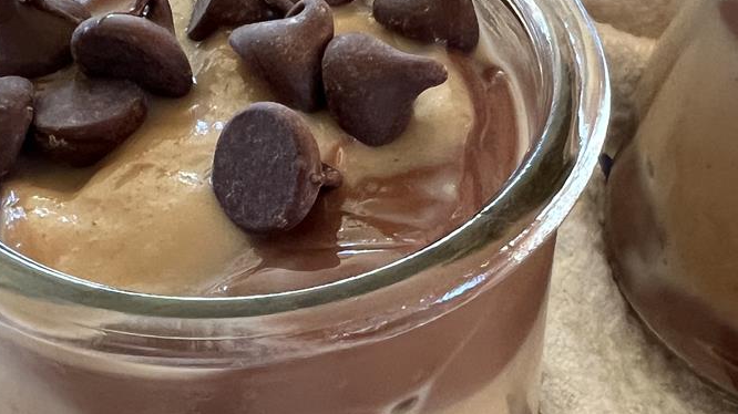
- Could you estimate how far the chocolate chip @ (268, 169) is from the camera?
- It's 19.1 centimetres away.
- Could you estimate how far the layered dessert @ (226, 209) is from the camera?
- It's 19.4 centimetres away.
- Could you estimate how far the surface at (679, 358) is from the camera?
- It's 25.7 centimetres away.
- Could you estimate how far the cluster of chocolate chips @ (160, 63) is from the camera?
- It's 20.3 centimetres away.
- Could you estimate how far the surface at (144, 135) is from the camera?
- It's 20.5 centimetres away.
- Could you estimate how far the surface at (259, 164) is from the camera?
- It's 19.1 centimetres away.
